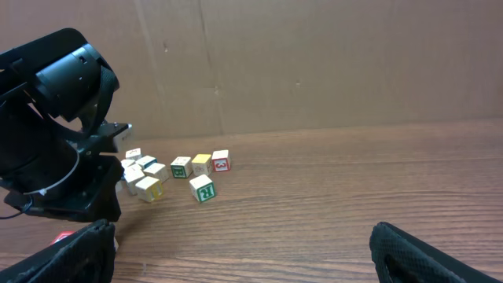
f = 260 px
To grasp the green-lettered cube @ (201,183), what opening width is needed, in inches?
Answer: 1.4 inches
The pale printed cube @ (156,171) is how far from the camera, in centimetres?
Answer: 46.3 centimetres
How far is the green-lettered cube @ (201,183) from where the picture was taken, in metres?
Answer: 0.408 metres
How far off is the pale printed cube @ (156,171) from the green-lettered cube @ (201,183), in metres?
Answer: 0.109 metres
